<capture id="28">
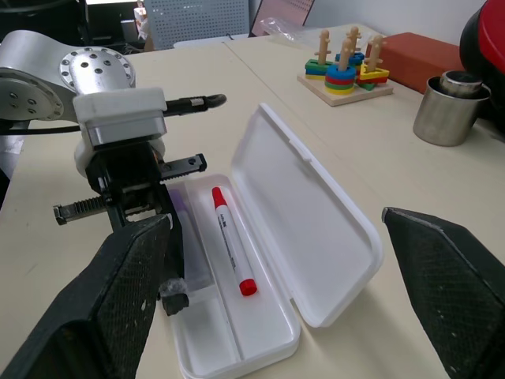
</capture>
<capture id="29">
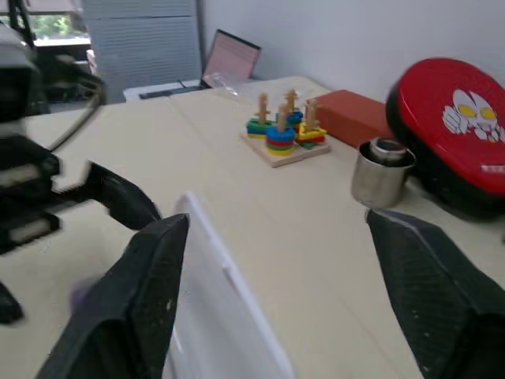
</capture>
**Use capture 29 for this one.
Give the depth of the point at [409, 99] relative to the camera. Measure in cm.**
44.4 cm

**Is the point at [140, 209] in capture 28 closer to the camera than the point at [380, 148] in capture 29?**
yep

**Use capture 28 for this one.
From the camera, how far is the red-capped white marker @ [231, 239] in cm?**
29.4 cm

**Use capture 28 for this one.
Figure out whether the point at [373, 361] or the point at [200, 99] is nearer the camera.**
the point at [373, 361]

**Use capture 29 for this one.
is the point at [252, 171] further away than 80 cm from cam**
nope

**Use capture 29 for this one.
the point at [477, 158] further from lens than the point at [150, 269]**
yep

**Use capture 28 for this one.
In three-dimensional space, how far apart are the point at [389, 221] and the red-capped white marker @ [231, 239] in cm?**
20.8 cm

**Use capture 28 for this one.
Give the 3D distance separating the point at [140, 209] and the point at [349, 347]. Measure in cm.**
18.8 cm

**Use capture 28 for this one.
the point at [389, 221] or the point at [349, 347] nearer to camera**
the point at [389, 221]

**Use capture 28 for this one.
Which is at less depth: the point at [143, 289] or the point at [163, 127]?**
the point at [143, 289]

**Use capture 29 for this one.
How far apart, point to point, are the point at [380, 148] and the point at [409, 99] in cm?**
9.4 cm

